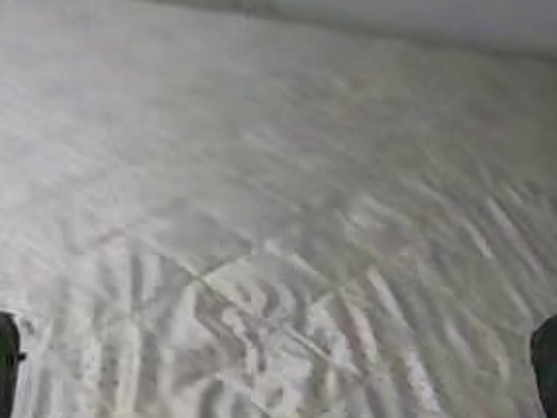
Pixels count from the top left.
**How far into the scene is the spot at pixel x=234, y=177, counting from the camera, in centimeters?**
The depth is 96.6 centimeters.

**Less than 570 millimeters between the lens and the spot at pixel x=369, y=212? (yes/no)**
no

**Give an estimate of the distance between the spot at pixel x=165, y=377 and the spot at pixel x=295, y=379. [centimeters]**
Close to 11.4 centimeters.

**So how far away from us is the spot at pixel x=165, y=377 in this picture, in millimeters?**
The depth is 655 millimeters.

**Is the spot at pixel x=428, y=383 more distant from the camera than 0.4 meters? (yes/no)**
yes

